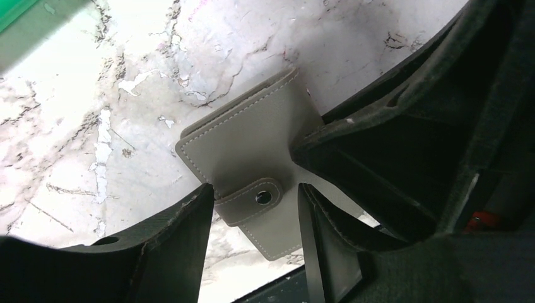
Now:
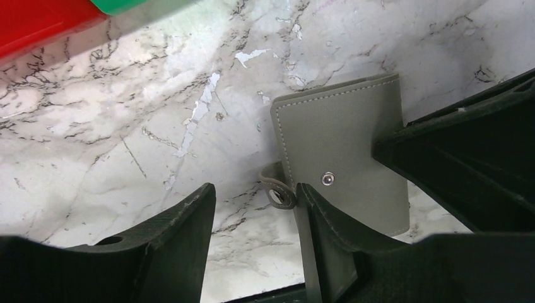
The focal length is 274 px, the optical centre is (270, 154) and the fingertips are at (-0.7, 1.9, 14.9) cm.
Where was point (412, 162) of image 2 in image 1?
[329, 163]
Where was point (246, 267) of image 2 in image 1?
[210, 283]
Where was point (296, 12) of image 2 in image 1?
[170, 21]
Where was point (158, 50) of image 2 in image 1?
[27, 101]
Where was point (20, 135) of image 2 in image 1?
out of view
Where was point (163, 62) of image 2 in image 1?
[39, 112]
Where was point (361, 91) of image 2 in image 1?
[265, 99]
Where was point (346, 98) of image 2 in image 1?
[251, 111]
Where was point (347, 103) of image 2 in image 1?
[255, 115]
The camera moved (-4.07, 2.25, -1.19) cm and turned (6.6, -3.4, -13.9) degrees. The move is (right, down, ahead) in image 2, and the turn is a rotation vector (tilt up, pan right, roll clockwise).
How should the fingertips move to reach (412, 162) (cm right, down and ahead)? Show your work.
In image 1: (329, 163)
Lens distortion: small
With the camera's turn undone = (329, 163) rotated by (-6.6, 3.4, 13.9) degrees = (339, 211)
Shift in x = 339 - 412 = -73 px
Pixels from centre = 339 - 270 = 69 px
Depth = (focal length · move right - pixels from centre · move ahead) / shift = (274 · (-4.07) - 69 · (-1.19)) / (-73) = (-1115.18 - (-82.11)) / (-73) = -1033.07 / (-73) = 14.2 cm
Right of the camera = (x - centre x) · depth / focal length = (412 - 270) · 14.2 / 274 = 7.4 cm
Down from the camera = (y - centre y) · depth / focal length = (162 - 154) · 14.2 / 274 = 0.4 cm
Offset = (right, down, depth) - fingertips = (7.4, 0.4, 14.2) - (-0.7, 1.9, 14.9) = (8.1, -1.5, -0.7) cm
Between the fingers? no
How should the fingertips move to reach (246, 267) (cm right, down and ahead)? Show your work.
In image 1: (210, 283)
Lens distortion: small
With the camera's turn undone = (210, 283) rotated by (-6.6, 3.4, 13.9) degrees = (189, 304)
Shift in x = 189 - 246 = -57 px
Pixels from centre = 189 - 270 = -81 px
Depth = (focal length · move right - pixels from centre · move ahead) / shift = (274 · (-4.07) - (-81) · (-1.19)) / (-57) = (-1115.18 - 96.39) / (-57) = -1211.57 / (-57) = 21.3 cm
Right of the camera = (x - centre x) · depth / focal length = (246 - 270) · 21.3 / 274 = -1.9 cm
Down from the camera = (y - centre y) · depth / focal length = (267 - 154) · 21.3 / 274 = 8.8 cm
Offset = (right, down, depth) - fingertips = (-1.9, 8.8, 21.3) - (-0.7, 1.9, 14.9) = (-1.2, 6.9, 6.4) cm
Between the fingers? no
